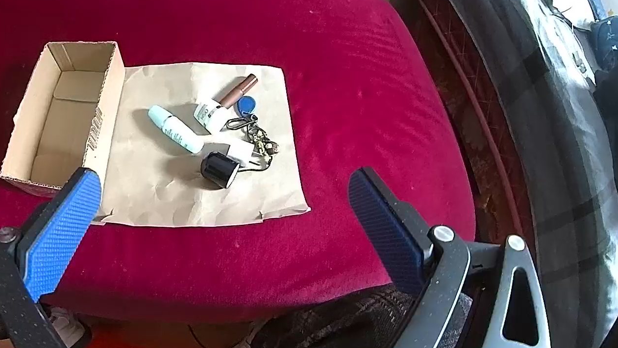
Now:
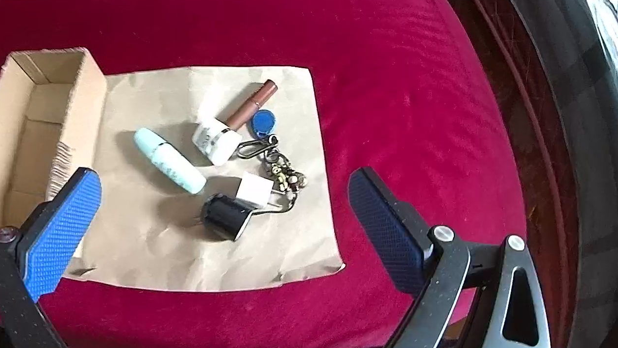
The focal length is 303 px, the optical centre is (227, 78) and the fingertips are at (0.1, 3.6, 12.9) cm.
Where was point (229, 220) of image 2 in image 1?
[223, 168]
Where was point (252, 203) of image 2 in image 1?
[238, 160]
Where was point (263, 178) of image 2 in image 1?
[247, 143]
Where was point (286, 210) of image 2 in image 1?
[264, 169]
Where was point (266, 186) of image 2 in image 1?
[249, 150]
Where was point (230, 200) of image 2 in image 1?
[223, 155]
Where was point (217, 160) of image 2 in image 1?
[212, 129]
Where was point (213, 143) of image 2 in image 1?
[209, 116]
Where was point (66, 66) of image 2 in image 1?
[94, 56]
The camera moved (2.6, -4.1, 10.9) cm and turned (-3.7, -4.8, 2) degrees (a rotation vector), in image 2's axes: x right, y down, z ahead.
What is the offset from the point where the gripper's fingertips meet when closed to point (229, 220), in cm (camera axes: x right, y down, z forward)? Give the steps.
Same point in image 1: (223, 168)
Lens distortion: too large to triangulate
Estimated depth ~ 25.0 cm
Right of the camera ~ 0.2 cm
Down from the camera ~ 12.7 cm
Offset = (right, down, depth) - fingertips = (0.2, 12.7, 25.0) - (0.1, 3.6, 12.9) = (0.1, 9.1, 12.1) cm
Between the fingers? no
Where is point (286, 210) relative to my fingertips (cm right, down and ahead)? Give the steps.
Same point in image 1: (264, 169)
Lens distortion: too large to triangulate
Estimated depth ~ 28.2 cm
Right of the camera ~ 6.0 cm
Down from the camera ~ 13.3 cm
Offset = (right, down, depth) - fingertips = (6.0, 13.3, 28.2) - (0.1, 3.6, 12.9) = (5.9, 9.7, 15.3) cm
Between the fingers? no
